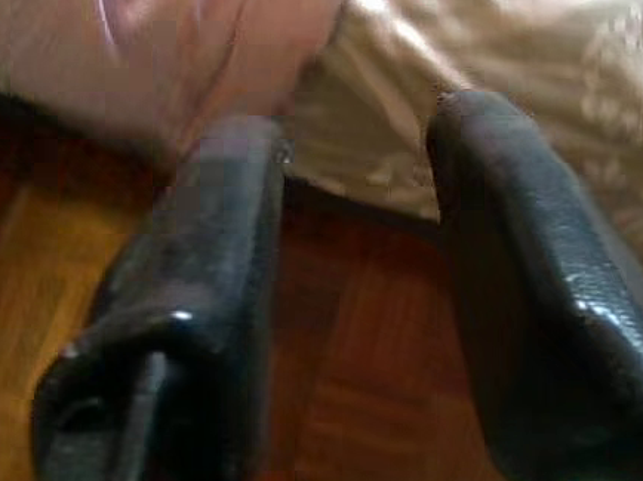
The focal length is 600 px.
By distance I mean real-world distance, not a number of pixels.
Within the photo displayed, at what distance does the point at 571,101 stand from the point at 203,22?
0.22m

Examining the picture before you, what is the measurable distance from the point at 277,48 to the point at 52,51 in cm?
15.2

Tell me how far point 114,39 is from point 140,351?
337mm

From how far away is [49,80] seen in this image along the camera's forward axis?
402 millimetres

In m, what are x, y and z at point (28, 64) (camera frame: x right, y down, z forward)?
(-0.195, -0.118, 0.388)

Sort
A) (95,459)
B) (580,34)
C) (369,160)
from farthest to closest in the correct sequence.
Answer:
1. (369,160)
2. (580,34)
3. (95,459)

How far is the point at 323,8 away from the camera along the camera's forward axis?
1.060ft

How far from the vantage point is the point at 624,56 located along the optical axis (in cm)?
33.2

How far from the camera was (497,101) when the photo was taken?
0.279 feet

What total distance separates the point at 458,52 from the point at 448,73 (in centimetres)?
1.3

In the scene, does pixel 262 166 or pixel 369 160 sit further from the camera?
pixel 369 160

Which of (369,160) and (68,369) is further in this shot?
(369,160)

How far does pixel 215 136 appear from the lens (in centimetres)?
8.2

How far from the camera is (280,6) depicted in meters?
0.32

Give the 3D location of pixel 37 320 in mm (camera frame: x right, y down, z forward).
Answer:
(-331, 92, 696)

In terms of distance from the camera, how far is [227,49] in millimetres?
347

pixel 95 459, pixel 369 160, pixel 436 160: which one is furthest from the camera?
pixel 369 160

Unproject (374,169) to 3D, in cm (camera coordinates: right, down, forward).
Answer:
(3.9, -5.4, 43.8)

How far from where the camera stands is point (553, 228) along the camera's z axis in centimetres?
6.2

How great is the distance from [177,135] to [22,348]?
1.318ft

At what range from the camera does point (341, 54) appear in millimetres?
338

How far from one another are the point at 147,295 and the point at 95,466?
0.060ft
